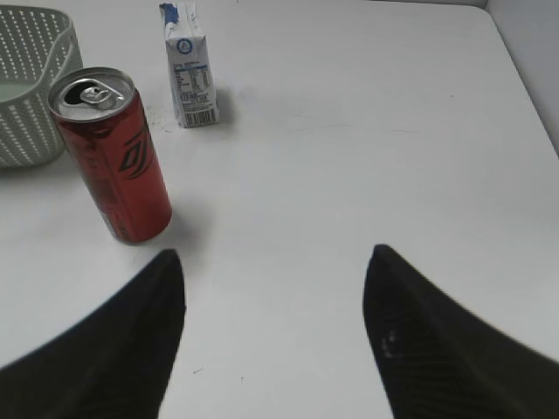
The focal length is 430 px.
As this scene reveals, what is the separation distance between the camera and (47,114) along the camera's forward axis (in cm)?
36.9

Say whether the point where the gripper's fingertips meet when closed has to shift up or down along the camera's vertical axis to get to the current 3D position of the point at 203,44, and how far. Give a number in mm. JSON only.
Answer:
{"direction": "up", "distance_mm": 161}

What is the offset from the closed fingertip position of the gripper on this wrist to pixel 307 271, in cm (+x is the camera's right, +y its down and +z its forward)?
(2.2, 3.9, 22.8)

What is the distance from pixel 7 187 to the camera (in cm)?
40.0

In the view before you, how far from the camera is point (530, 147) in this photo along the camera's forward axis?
17.43 inches

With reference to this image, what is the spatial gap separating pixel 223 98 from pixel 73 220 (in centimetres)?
20.7

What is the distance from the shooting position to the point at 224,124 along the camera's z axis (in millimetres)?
460

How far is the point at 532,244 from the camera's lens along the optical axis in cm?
36.8

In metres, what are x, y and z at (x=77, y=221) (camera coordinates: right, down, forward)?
(-0.178, 0.024, 0.377)

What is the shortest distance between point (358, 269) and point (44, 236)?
0.874 feet

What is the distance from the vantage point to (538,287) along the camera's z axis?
1.126 feet

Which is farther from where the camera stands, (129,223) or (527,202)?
(527,202)

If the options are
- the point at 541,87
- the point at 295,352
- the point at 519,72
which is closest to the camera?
the point at 295,352

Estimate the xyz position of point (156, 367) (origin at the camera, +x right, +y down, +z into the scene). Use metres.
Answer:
(-0.028, 0.039, 0.097)

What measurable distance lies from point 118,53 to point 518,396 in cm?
57.2

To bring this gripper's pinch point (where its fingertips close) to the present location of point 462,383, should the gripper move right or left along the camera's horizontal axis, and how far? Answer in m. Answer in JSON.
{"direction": "right", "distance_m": 0.028}

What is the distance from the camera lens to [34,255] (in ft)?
1.166

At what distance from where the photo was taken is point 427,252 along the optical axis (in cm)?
36.2

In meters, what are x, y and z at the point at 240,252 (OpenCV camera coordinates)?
(-0.034, 0.050, 0.360)

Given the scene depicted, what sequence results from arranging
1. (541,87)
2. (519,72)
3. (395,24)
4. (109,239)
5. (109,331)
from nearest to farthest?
(109,331)
(109,239)
(541,87)
(519,72)
(395,24)

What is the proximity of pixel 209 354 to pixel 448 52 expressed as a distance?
0.464m

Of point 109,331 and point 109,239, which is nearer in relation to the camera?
point 109,331

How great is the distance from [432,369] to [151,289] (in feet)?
0.194

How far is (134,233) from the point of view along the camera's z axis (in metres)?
0.349

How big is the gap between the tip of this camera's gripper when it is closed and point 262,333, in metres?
0.211

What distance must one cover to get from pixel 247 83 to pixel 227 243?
222 millimetres

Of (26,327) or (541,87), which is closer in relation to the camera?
(26,327)
